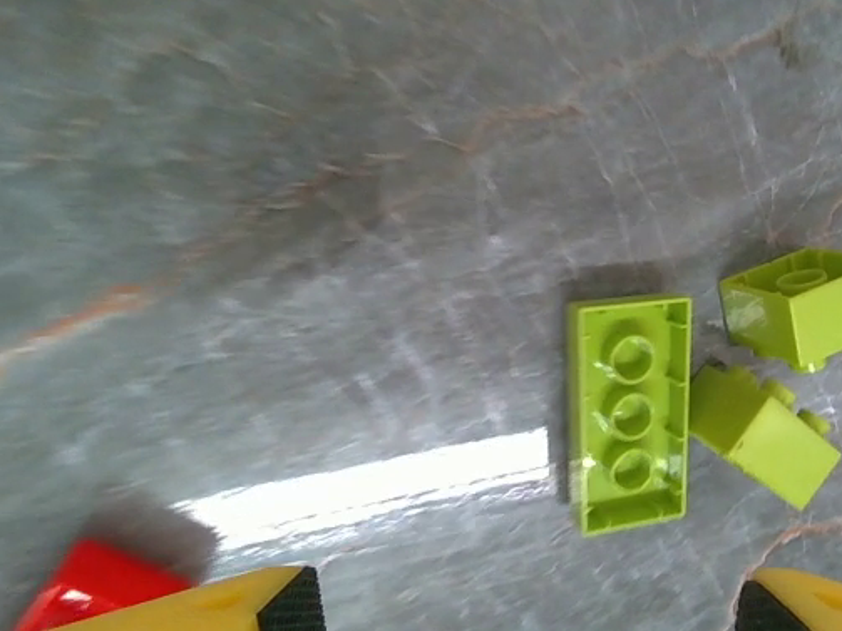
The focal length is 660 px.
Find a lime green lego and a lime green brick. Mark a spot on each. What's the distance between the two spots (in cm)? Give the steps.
Lime green lego: pixel (626, 340), depth ≈ 17.1 cm
Lime green brick: pixel (747, 420), depth ≈ 16.7 cm
Offset across the image ≈ 3.6 cm
Depth offset = 17.1 − 16.7 = 0.4 cm
Total distance = √(offset across the image² + depth offset²) = √(3.6² + 0.4²) = 3.6 cm
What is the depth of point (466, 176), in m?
0.161
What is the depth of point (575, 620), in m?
0.203
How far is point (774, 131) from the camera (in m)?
0.183
